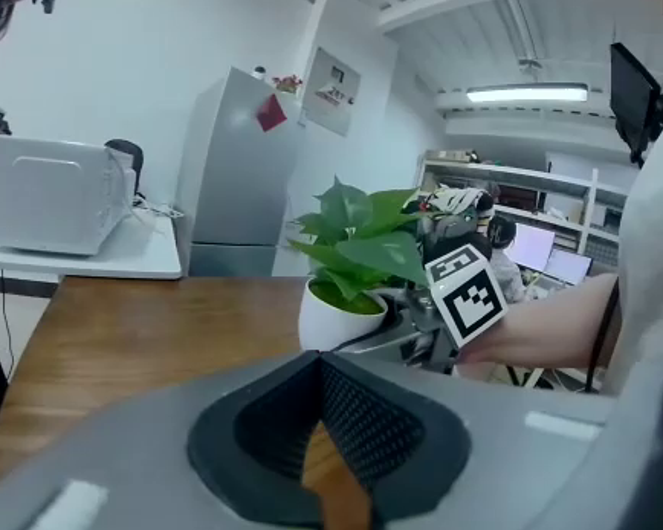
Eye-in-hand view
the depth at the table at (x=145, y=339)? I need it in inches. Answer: Maybe 11.5 inches.
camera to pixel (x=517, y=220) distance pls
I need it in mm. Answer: 1940 millimeters from the camera.
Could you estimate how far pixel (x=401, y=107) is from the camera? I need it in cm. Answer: It's roughly 214.5 centimeters from the lens.
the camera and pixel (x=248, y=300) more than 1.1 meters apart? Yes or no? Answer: no
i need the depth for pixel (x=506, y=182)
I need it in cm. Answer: Close to 228.7 centimeters.
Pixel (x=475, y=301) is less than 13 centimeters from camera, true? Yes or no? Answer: no
